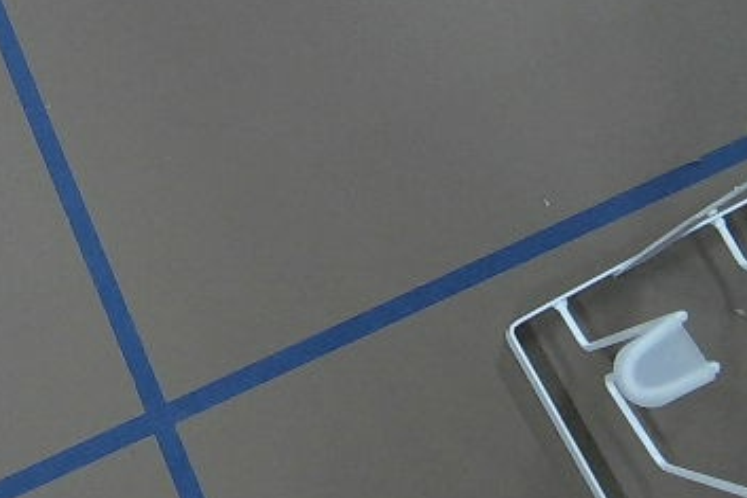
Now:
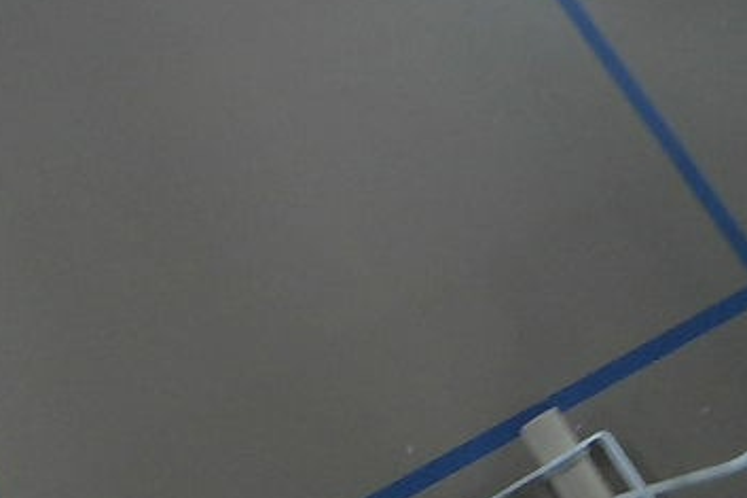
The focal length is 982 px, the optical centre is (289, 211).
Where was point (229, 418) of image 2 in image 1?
[350, 163]
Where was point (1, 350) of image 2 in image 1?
[102, 84]
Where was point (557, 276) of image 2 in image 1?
[719, 26]
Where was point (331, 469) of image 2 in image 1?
[460, 219]
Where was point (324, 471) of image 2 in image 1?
[453, 221]
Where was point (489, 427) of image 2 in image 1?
[636, 182]
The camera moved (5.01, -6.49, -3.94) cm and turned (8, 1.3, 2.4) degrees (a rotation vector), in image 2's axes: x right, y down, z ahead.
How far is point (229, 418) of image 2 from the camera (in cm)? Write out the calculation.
In image 1: (350, 163)
Lens distortion: small
Without the rotation = (350, 163) rotated by (-8, -1.3, -2.4) degrees = (329, 298)
Shift in y = 298 - 418 = -120 px
Pixels from centre = 298 - 211 = 87 px
Depth = (focal length * move down - pixels from centre * move ahead) / shift = (982 * (-6.49) - 87 * (-3.94)) / (-120) = (-6373.18 - (-342.78)) / (-120) = -6030.4 / (-120) = 50.3 cm
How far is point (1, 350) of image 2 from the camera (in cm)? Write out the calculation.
In image 1: (102, 84)
Lens distortion: small
Without the rotation = (102, 84) rotated by (-8, -1.3, -2.4) degrees = (78, 230)
Shift in y = 230 - 350 = -120 px
Pixels from centre = 230 - 211 = 19 px
Depth = (focal length * move down - pixels from centre * move ahead) / shift = (982 * (-6.49) - 19 * (-3.94)) / (-120) = (-6373.18 - (-74.86)) / (-120) = -6298.32 / (-120) = 52.5 cm
